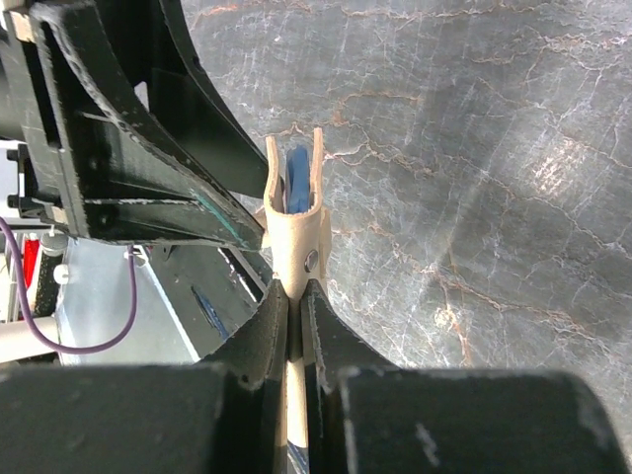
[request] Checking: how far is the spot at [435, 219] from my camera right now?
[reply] About 0.250 m.
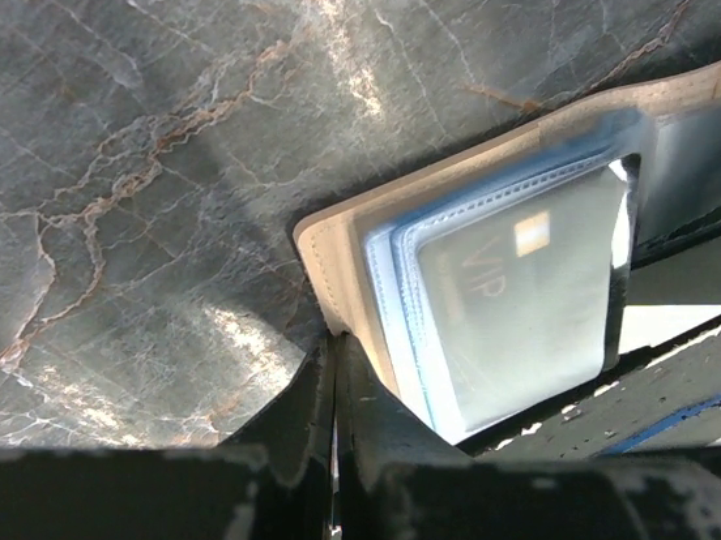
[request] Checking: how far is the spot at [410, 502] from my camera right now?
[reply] About 0.032 m.
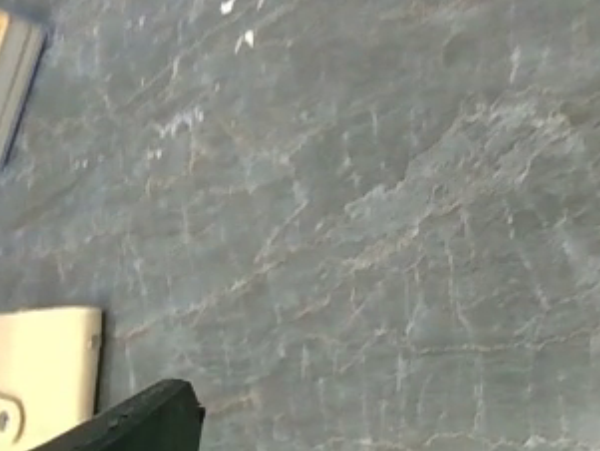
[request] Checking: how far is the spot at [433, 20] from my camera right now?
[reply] About 0.324 m.
